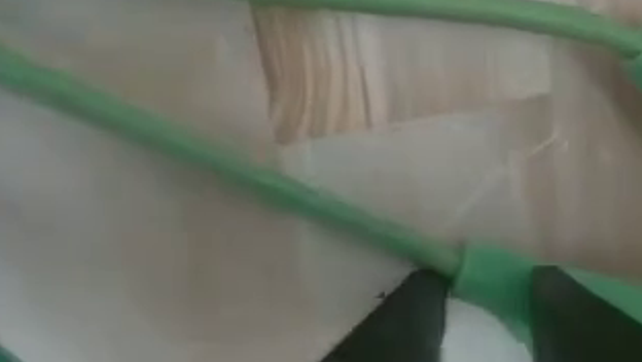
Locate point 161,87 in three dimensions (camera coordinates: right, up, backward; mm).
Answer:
(-18, 11, -80)

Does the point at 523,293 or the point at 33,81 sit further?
the point at 523,293

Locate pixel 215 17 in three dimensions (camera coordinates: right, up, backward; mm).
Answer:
(-12, 19, -78)

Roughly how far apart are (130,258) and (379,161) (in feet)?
0.108

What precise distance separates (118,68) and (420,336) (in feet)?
0.152

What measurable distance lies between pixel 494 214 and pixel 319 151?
0.027 metres

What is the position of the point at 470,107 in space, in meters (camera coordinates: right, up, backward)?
(0.020, 0.010, -0.086)

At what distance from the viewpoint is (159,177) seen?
83 mm

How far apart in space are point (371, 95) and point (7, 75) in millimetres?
40

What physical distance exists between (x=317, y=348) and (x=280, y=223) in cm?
2.0

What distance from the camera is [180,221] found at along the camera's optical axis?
3.34 inches

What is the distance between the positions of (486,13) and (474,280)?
0.125 feet

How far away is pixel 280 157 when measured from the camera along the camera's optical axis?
0.084 meters

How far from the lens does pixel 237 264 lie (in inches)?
3.45

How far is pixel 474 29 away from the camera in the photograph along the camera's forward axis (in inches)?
3.26

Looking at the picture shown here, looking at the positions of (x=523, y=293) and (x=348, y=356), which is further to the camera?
(x=523, y=293)

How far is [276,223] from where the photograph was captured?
0.087 meters

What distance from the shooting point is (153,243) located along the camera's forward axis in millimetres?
85

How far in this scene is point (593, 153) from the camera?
3.58 inches

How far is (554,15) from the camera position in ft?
0.266
